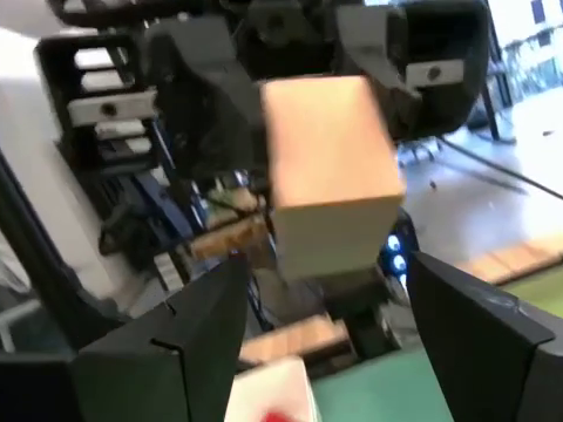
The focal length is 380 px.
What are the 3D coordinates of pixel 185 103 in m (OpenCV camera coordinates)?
(-0.035, -0.039, 0.140)

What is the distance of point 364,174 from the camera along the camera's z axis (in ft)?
0.304

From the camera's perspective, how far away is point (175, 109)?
5.51 inches

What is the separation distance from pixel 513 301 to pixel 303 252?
5.0 centimetres

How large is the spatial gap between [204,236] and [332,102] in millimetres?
1656

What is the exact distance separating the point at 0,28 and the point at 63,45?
15.851 ft

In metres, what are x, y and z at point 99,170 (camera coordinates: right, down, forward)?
(-0.077, -0.017, 0.165)

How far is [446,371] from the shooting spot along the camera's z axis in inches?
3.32

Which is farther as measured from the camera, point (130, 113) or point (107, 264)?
point (107, 264)

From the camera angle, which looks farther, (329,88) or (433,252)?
(433,252)

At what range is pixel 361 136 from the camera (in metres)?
0.100

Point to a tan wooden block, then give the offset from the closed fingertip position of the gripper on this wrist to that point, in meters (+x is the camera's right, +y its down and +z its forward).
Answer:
(327, 164), offset (-0.005, -0.029, -0.015)

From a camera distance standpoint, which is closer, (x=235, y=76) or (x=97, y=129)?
(x=235, y=76)

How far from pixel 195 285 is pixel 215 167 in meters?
0.069

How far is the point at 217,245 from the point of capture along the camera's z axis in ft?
5.289

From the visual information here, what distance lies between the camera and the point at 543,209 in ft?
8.086

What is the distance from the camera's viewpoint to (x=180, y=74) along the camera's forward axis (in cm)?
13.6

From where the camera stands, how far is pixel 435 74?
168 millimetres
